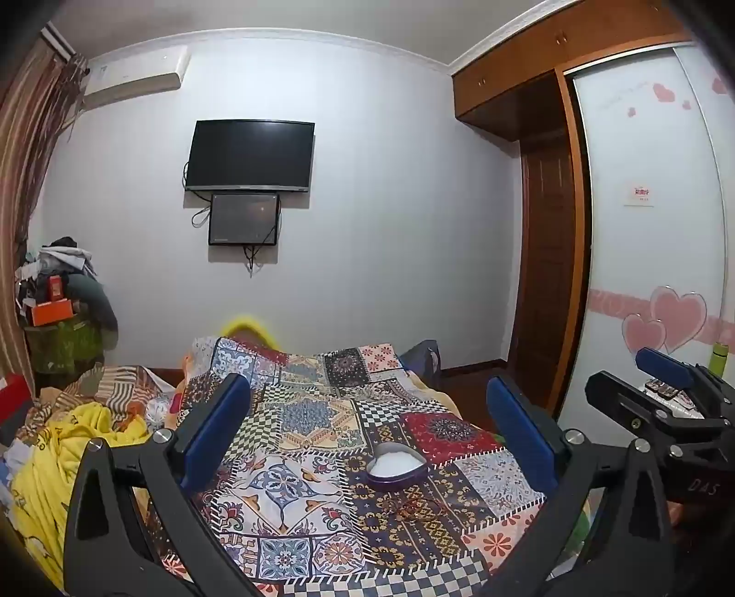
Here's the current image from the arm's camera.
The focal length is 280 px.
> Who's farther from the camera here, the surface at x=249, y=143 or the surface at x=468, y=511?
a) the surface at x=249, y=143
b) the surface at x=468, y=511
a)
> How far is the surface at x=369, y=156 from where the picture was taken?
a) 1.64 metres
b) 3.99 metres
c) 1.05 metres
d) 2.56 metres
a)
> The surface at x=421, y=223 is how far from the camera?
a) 1.84 metres
b) 3.69 metres
a)
> I'm checking: the surface at x=295, y=340 further than 0.7 metres from the camera?
a) Yes
b) No
a)
